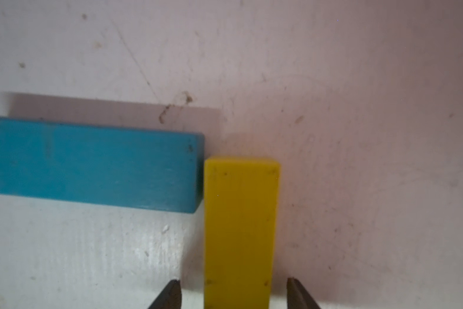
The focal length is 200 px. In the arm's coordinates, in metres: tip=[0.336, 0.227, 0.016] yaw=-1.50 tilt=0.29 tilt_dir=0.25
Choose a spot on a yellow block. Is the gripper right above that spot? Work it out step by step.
Yellow block: at (240, 180)
Going straight down, the gripper lands at: (239, 291)
Gap right in the picture: about 0.001 m
Gap up in the picture: about 0.053 m
Picture right, in the arm's axes = (cos(yaw), sin(yaw)) = (cos(-1.50), sin(-1.50)) = (0.071, -0.997)
Picture up, in the arm's axes = (-sin(yaw), cos(yaw)) = (0.997, 0.071)
Move = gap right * picture right + gap up * picture up = 0.001 * (0.071, -0.997) + 0.053 * (0.997, 0.071) = (0.053, 0.003) m
Target = tip + move = (0.336, 0.227) + (0.053, 0.003) = (0.389, 0.230) m
Length of the move = sqrt(0.053^2 + 0.003^2) = 0.053 m
Lined up (within 0.02 m)? 0.053 >= 0.02, so no
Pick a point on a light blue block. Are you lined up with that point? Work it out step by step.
Light blue block: at (106, 165)
Going straight down, the gripper lands at: (239, 291)
Gap right in the picture: about -0.051 m
Gap up in the picture: about 0.057 m
Picture right, in the arm's axes = (cos(yaw), sin(yaw)) = (cos(-1.50), sin(-1.50)) = (0.071, -0.997)
Picture up, in the arm's axes = (-sin(yaw), cos(yaw)) = (0.997, 0.071)
Move = gap right * picture right + gap up * picture up = -0.051 * (0.071, -0.997) + 0.057 * (0.997, 0.071) = (0.053, 0.055) m
Target = tip + move = (0.336, 0.227) + (0.053, 0.055) = (0.389, 0.282) m
Length of the move = sqrt(0.053^2 + 0.055^2) = 0.076 m
Lined up (within 0.02 m)? 0.076 >= 0.02, so no
